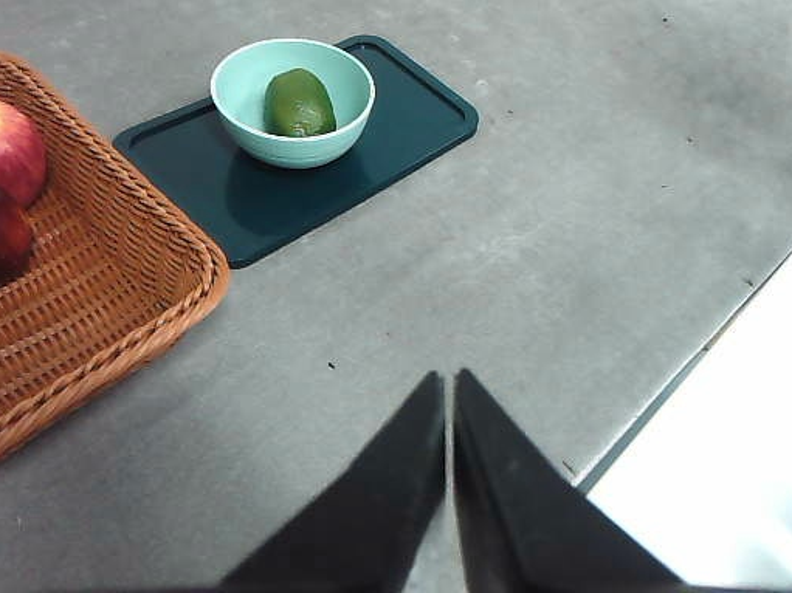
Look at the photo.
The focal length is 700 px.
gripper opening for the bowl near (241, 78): 11.7 centimeters
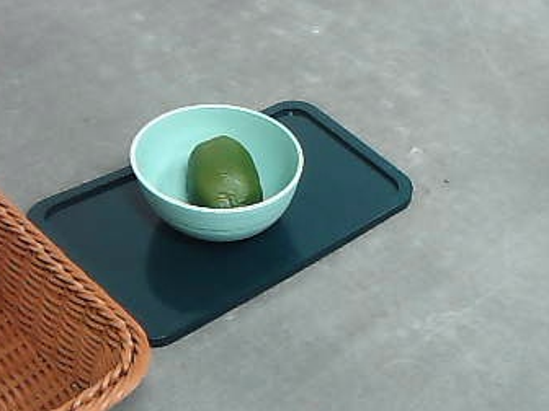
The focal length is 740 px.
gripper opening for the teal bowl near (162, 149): 11.8 centimeters
